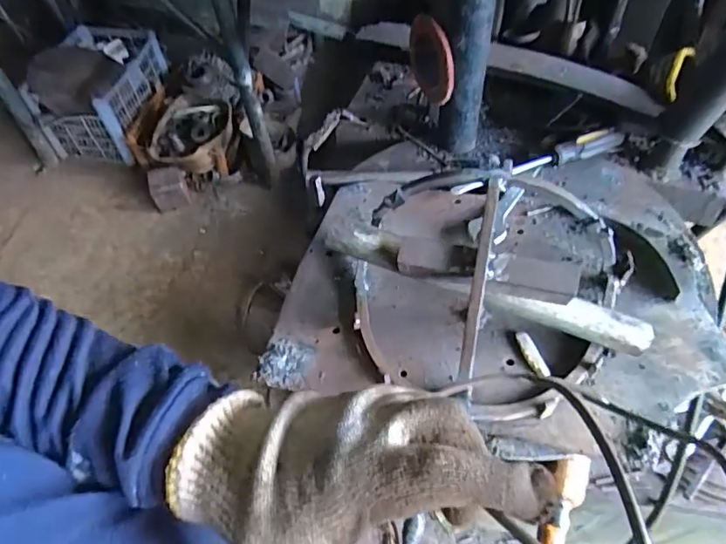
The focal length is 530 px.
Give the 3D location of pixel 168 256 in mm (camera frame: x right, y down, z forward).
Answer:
(-601, -47, 1654)

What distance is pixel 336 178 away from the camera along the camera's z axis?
658 mm

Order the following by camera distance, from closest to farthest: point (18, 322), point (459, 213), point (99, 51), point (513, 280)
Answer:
point (18, 322), point (513, 280), point (459, 213), point (99, 51)

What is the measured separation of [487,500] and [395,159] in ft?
1.79

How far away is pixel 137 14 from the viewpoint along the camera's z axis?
209.3 centimetres

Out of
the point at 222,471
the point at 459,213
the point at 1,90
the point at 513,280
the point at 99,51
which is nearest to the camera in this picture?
the point at 222,471

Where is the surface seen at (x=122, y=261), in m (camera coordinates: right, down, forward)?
(-0.754, -0.031, 1.677)

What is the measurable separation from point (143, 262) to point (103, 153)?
0.47 meters

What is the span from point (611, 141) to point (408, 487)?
59.8cm

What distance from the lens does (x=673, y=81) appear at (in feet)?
2.21

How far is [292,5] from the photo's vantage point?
1.93 meters

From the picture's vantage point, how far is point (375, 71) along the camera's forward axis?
849mm

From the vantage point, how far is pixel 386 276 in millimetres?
545

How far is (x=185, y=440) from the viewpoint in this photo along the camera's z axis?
10.27 inches

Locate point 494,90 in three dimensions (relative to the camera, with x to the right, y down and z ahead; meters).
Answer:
(0.182, -0.252, 0.741)

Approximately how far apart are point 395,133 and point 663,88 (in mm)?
348

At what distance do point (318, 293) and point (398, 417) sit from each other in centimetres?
31.0

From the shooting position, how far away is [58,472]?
264mm

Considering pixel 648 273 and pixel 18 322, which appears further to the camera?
pixel 648 273

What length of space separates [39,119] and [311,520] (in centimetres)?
192.4

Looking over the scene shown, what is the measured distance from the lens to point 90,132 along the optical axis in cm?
177.0

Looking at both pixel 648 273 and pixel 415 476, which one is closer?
pixel 415 476

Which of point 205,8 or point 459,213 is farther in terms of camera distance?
point 205,8
